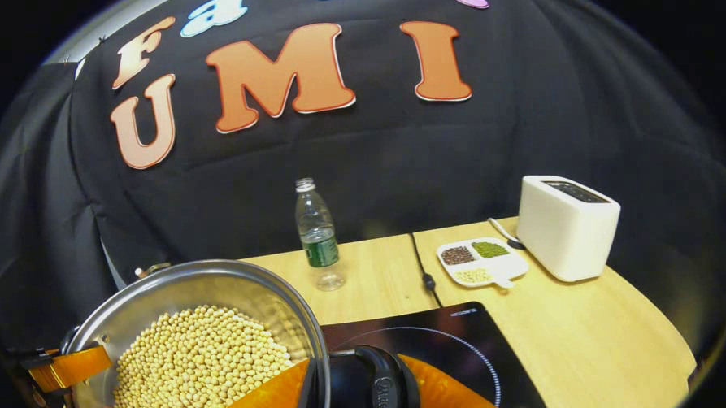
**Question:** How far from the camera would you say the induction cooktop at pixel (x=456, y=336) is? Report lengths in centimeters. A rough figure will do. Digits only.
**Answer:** 24

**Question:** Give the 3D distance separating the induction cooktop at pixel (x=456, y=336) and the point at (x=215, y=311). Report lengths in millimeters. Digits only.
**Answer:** 260

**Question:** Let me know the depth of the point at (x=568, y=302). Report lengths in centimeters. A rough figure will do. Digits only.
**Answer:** 28

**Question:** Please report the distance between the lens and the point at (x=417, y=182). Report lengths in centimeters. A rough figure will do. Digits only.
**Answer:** 68

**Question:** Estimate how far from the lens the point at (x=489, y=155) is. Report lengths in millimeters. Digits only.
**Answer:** 666

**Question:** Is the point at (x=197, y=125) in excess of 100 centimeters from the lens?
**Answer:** No.

